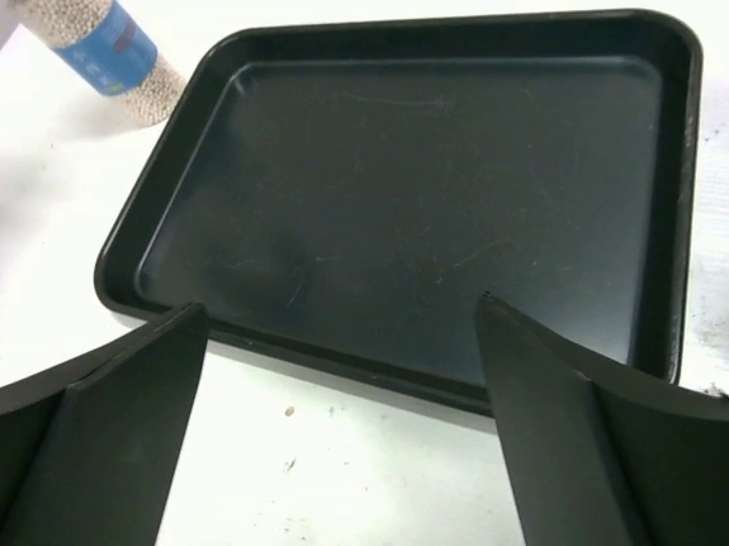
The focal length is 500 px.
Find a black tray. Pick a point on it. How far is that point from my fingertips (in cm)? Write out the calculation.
Where the fingertips would meet: at (340, 311), depth ≈ 14.9 cm
Black tray: at (348, 179), depth ≈ 32.7 cm
Forward = object depth − fingertip depth = 32.7 − 14.9 = 17.8 cm
Right of the fingertips ≈ -0.1 cm
Down from the fingertips ≈ -6.3 cm
Distance = √(forward² + right² + down²) = √(17.8² + (-0.1)² + (-6.3)²) = 18.9 cm
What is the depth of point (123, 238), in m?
0.35
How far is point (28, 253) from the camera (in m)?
0.41
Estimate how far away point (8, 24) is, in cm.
64.8
